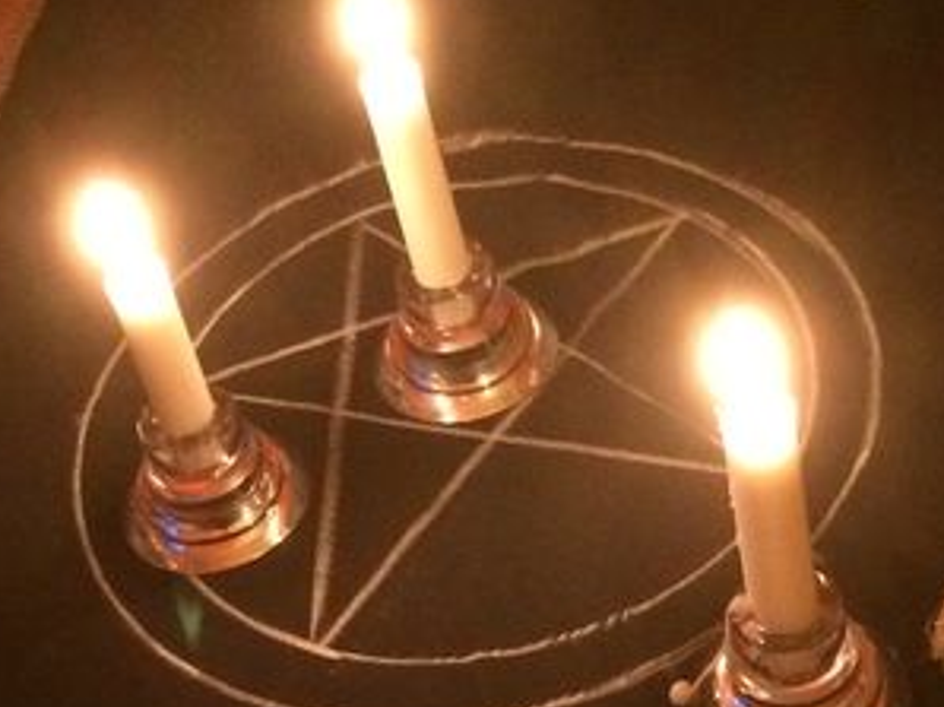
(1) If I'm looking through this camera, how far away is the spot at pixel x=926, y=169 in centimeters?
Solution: 121.3
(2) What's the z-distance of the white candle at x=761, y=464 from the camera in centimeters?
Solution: 97.1
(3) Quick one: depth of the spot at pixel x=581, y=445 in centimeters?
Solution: 115.5
